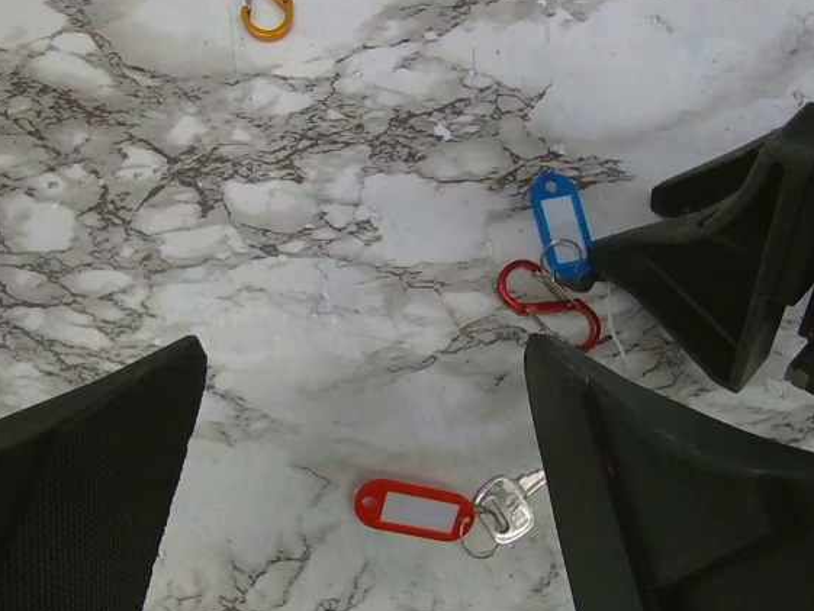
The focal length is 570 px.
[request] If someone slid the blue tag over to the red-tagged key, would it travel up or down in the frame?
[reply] down
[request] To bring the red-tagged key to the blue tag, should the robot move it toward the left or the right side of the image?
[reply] right
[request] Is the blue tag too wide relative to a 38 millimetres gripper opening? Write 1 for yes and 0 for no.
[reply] 0
